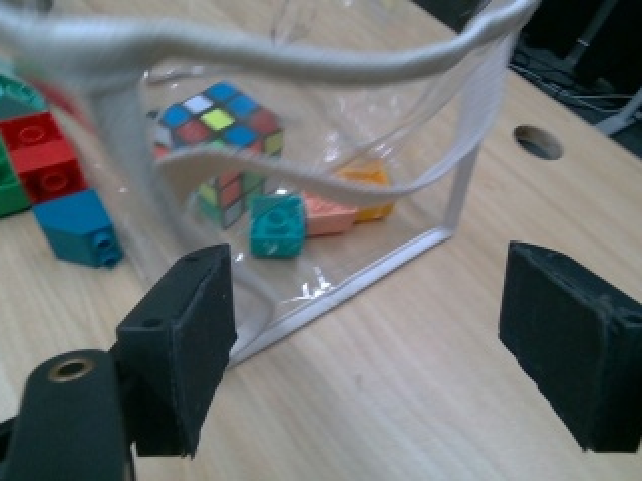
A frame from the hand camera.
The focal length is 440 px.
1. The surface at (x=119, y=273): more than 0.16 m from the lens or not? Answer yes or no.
yes
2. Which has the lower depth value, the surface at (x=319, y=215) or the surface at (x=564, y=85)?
the surface at (x=319, y=215)
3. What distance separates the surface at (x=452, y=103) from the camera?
approx. 0.423 m
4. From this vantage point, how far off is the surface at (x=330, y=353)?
approx. 0.243 m
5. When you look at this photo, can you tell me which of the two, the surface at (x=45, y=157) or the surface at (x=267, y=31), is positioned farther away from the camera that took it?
the surface at (x=267, y=31)
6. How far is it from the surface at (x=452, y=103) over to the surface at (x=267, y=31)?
approx. 0.197 m
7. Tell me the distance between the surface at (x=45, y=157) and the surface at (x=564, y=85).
approx. 2.153 m
